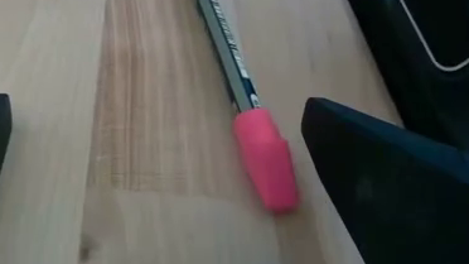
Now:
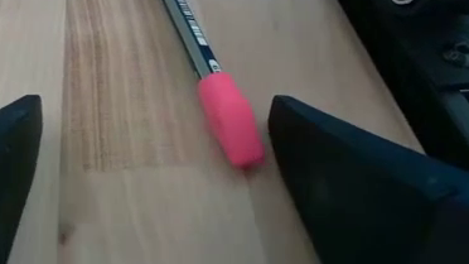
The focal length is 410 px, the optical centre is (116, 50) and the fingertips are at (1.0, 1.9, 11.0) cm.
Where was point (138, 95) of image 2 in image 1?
[172, 116]
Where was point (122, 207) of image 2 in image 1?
[148, 231]
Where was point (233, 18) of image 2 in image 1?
[274, 54]
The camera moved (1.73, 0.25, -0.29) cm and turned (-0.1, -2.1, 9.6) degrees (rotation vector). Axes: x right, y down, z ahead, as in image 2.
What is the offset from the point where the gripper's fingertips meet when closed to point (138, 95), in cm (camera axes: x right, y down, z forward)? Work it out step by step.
Same point in image 1: (172, 116)
Lens distortion: small
Corrected for the turn = (172, 116) rotated by (0.1, 2.1, -9.6) degrees = (198, 104)
Shift in x = 198 - 138 = 60 px
Pixels from centre = 198 - 116 = 82 px
Depth = (focal length * move right - pixels from centre * move ahead) / shift = (410 * 1.73 - 82 * (-0.29)) / 60 = (709.3 - (-23.78)) / 60 = 733.08 / 60 = 12.2 cm
Right of the camera = (x - centre x) * depth / focal length = (138 - 116) * 12.2 / 410 = 0.7 cm
Down from the camera = (y - centre y) * depth / focal length = (95 - 50) * 12.2 / 410 = 1.3 cm
Offset = (right, down, depth) - fingertips = (0.7, 1.3, 12.2) - (1.0, 1.9, 11.0) = (-0.3, -0.6, 1.2) cm
Would closing now pinch that exact spot? maybe
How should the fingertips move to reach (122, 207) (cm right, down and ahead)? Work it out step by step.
Same point in image 1: (148, 231)
Lens distortion: small
Corrected for the turn = (148, 231) rotated by (0.1, 2.1, -9.6) degrees = (193, 222)
Shift in x = 193 - 122 = 71 px
Pixels from centre = 193 - 116 = 77 px
Depth = (focal length * move right - pixels from centre * move ahead) / shift = (410 * 1.73 - 77 * (-0.29)) / 71 = (709.3 - (-22.33)) / 71 = 731.63 / 71 = 10.3 cm
Right of the camera = (x - centre x) * depth / focal length = (122 - 116) * 10.3 / 410 = 0.2 cm
Down from the camera = (y - centre y) * depth / focal length = (207 - 50) * 10.3 / 410 = 3.9 cm
Offset = (right, down, depth) - fingertips = (0.2, 3.9, 10.3) - (1.0, 1.9, 11.0) = (-0.8, 2.0, -0.7) cm
Would closing now pinch that exact spot? maybe
